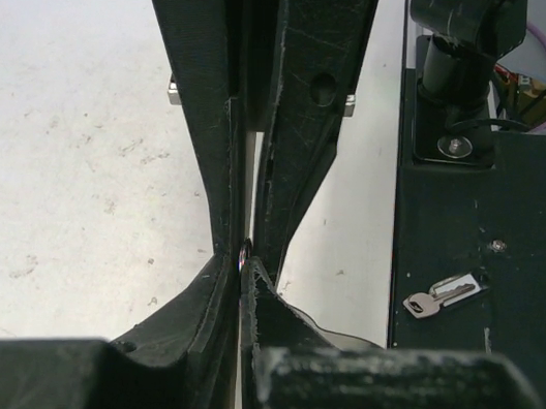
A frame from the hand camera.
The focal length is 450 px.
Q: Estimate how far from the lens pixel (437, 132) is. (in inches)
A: 16.9 inches
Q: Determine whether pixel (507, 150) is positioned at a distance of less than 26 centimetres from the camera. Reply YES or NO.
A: NO
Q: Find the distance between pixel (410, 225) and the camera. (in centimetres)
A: 37.7 centimetres
